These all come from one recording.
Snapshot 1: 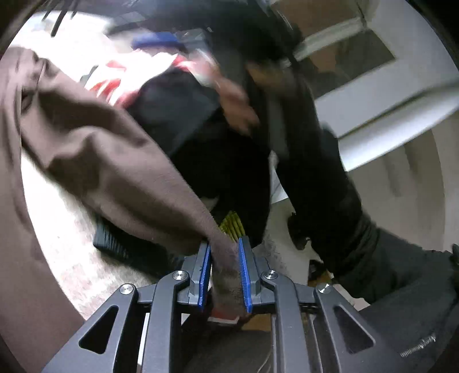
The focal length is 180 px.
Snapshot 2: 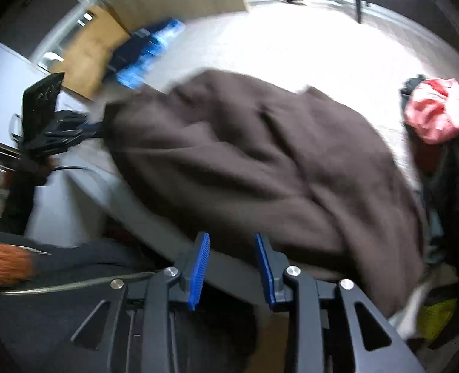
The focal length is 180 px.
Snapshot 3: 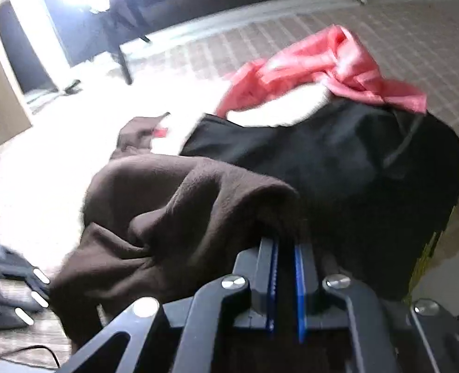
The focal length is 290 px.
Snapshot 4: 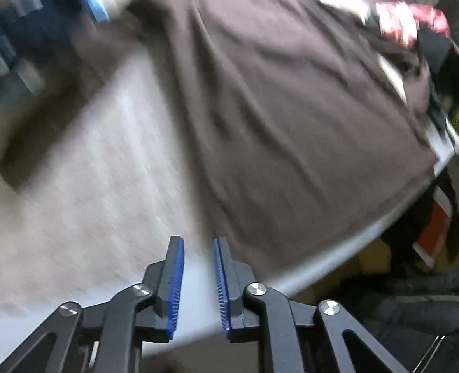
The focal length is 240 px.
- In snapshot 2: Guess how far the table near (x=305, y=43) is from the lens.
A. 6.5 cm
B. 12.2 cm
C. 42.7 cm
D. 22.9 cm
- D
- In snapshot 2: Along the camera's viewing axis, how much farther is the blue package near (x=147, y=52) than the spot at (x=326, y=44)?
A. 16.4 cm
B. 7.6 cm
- A
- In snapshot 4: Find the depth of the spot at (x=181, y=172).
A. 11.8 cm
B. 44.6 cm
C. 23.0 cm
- C
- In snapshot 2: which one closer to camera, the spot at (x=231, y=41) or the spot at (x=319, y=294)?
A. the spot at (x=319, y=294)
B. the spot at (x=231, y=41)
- A
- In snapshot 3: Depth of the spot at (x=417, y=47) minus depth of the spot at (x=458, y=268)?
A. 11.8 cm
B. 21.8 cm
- B
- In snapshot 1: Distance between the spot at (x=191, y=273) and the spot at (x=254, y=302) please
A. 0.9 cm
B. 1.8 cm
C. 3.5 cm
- C
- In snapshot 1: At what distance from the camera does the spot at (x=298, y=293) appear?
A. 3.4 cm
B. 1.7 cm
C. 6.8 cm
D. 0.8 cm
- C
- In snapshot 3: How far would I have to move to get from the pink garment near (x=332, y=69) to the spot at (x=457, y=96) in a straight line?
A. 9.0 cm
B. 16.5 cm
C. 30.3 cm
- C
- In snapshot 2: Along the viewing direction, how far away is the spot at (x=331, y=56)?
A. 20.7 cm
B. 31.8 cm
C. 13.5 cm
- A
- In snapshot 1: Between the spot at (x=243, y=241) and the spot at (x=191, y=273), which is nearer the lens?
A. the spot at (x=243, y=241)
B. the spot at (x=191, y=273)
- B
